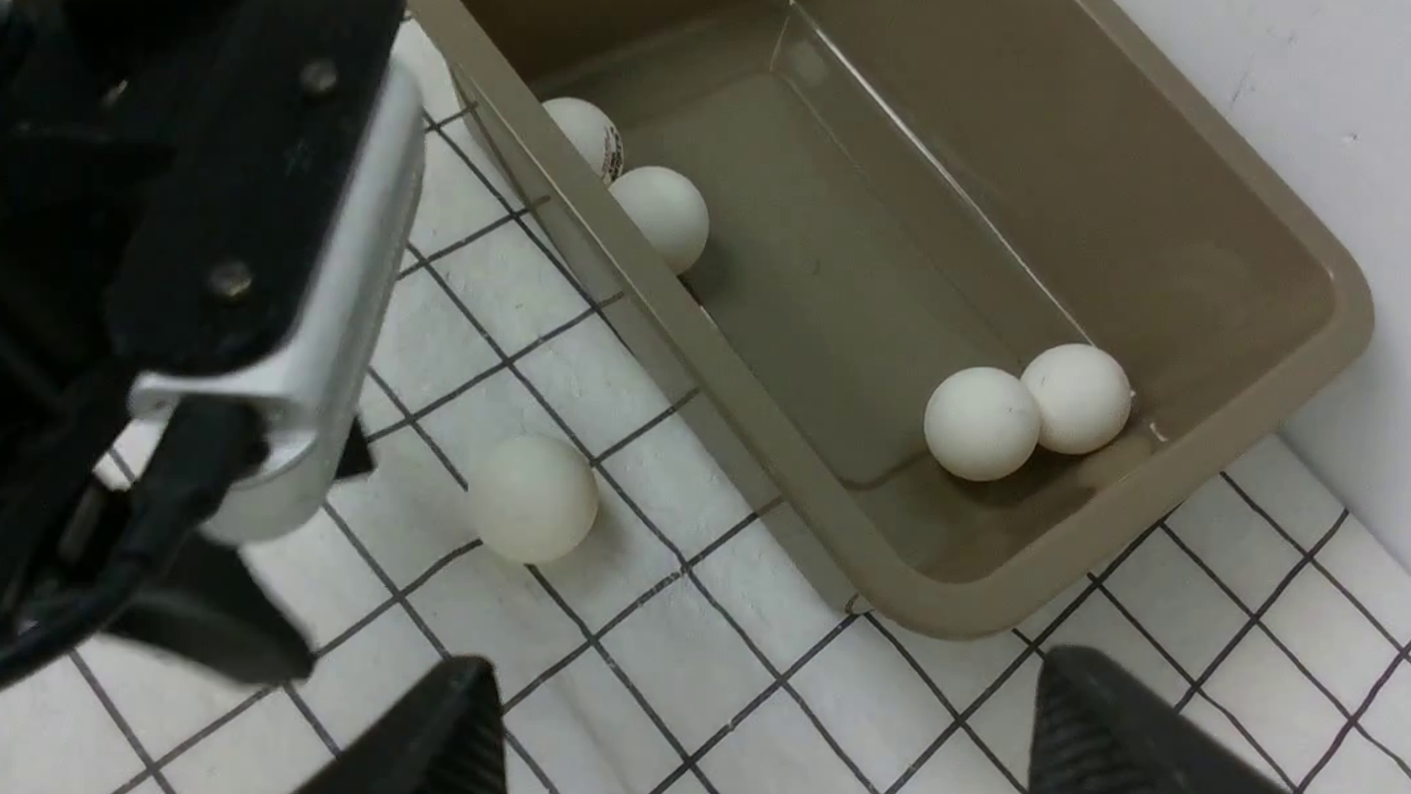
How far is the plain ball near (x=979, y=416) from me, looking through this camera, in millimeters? Roughly 410 millimeters.
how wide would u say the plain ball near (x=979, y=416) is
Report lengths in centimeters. Roughly 3.9 centimeters.
